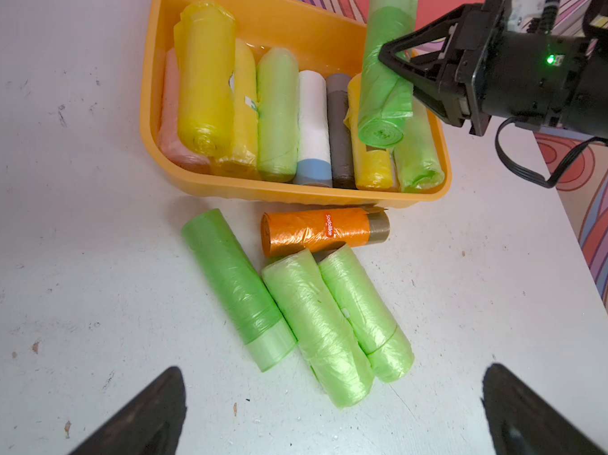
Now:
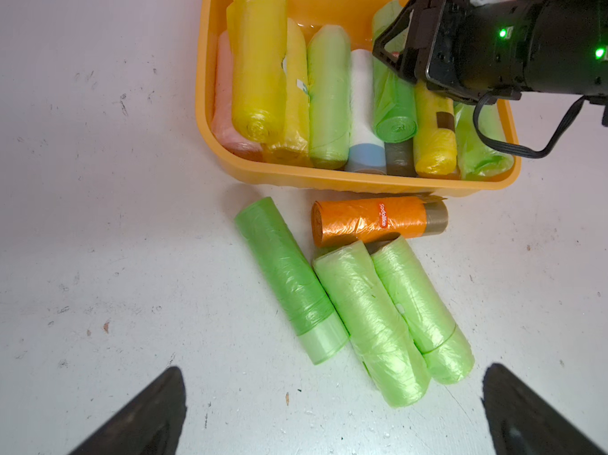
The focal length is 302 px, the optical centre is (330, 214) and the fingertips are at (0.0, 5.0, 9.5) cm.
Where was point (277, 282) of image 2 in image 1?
[224, 293]
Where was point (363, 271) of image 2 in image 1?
[310, 278]
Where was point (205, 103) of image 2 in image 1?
[150, 117]
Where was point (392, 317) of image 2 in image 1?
[338, 321]
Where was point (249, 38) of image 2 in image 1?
[196, 56]
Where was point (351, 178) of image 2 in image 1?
[300, 190]
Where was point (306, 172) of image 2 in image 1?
[255, 185]
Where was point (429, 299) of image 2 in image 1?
[372, 302]
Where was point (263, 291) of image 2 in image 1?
[210, 302]
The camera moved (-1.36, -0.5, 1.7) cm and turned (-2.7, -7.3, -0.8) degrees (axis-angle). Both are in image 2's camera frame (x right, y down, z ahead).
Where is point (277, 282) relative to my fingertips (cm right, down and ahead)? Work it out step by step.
In image 1: (224, 293)
Lens distortion: small
Without the rotation = (224, 293) rotated by (2.7, 7.3, 0.8) degrees = (266, 274)
Parallax in x = 266 − 277 = -11 px
Pixels from centre = 266 − 330 = -64 px
Depth = (focal length × move right − pixels from centre × move ahead) ÷ parallax = (302 × (-1.36) − (-64) × 1.7) ÷ (-11) = (-410.72 − (-108.8)) ÷ (-11) = -301.92 ÷ (-11) = 27.4 cm
Right of the camera ≈ -4.9 cm
Down from the camera ≈ 5.8 cm
From the fingertips = (right, down, depth) − fingertips = (-4.9, 5.8, 27.4) − (0.0, 5.0, 9.5) = (-4.9, 0.8, 17.9) cm
Between the fingers? no
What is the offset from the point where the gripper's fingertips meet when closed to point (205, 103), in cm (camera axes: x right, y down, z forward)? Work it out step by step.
In image 1: (150, 117)
Lens distortion: small
Without the rotation = (150, 117) rotated by (2.7, 7.3, 0.8) degrees = (198, 106)
Parallax in x = 198 − 205 = -7 px, too small to triangulate
Depth ≈ 25.5 cm
Right of the camera ≈ -10.6 cm
Down from the camera ≈ -8.8 cm
From the fingertips = (right, down, depth) − fingertips = (-10.6, -8.8, 25.5) − (0.0, 5.0, 9.5) = (-10.6, -13.8, 16.0) cm
Between the fingers? no
